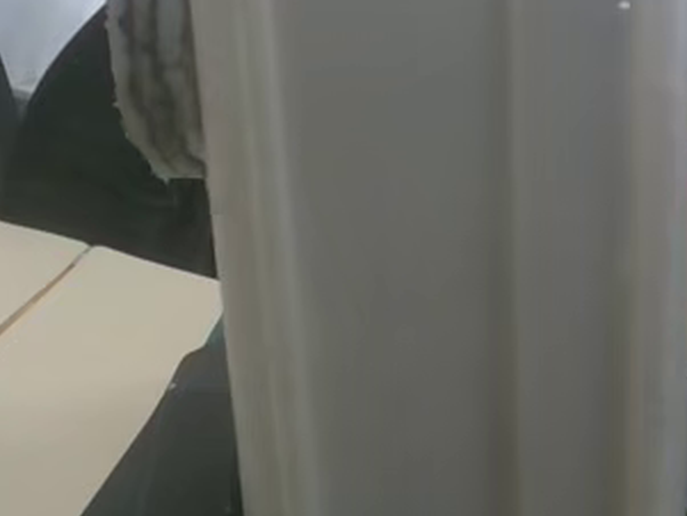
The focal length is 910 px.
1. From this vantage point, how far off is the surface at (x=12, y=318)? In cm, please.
The surface at (x=12, y=318) sits 59.6 centimeters from the camera.
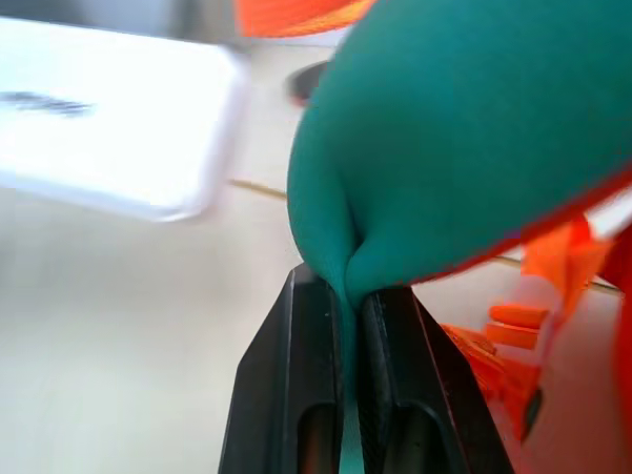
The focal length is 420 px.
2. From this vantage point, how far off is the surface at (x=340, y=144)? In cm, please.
The surface at (x=340, y=144) sits 6.9 centimeters from the camera.
